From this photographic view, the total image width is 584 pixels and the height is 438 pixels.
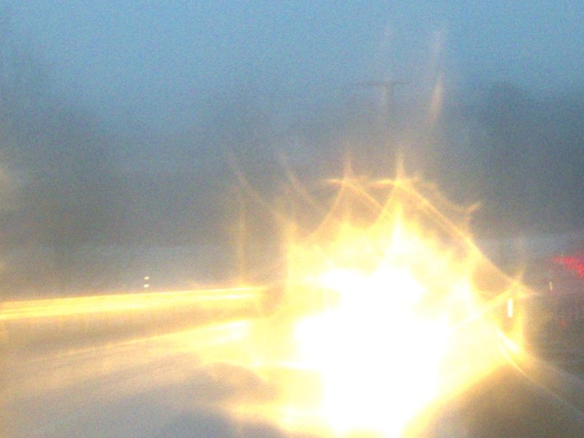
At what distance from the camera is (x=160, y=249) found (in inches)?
1947

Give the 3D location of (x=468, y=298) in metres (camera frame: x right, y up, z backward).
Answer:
(1.86, -0.84, -25.29)

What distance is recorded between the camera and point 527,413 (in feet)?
80.6

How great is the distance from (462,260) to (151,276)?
2469 centimetres

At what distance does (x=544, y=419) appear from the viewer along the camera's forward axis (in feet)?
73.7

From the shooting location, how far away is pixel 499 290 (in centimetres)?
2514

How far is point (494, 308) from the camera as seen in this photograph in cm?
2513

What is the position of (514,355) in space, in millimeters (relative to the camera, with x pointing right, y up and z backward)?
(2336, -1422, -25184)

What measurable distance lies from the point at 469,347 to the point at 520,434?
4.81 metres

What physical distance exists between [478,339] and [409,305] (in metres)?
38.9

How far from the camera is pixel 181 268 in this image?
163ft

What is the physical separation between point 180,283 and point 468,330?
81.1 ft

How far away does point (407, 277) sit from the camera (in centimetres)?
6417

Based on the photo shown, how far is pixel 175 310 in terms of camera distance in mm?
49484

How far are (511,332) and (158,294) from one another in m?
25.1

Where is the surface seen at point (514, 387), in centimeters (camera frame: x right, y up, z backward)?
(234, -176, -2523)

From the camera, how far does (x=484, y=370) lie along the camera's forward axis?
2512cm
